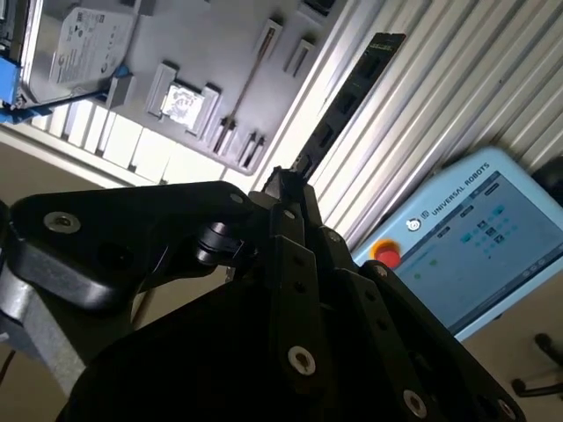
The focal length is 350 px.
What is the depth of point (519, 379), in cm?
182.2
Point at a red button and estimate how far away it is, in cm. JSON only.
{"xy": [384, 253], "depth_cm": 40.9}
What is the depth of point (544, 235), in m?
0.422
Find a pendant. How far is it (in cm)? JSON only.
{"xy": [466, 238], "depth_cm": 42.8}
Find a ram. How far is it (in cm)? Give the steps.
Pixel: (352, 88)
Edges: (308, 157), (392, 33)
Apparent size = √((392 - 308)² + (157 - 33)²) = 150 px
True size ≈ 6.0 cm
Distance = focal length × true size / apparent size = 350 × 6.0 / 150 = 14.0 cm
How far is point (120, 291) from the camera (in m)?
0.067
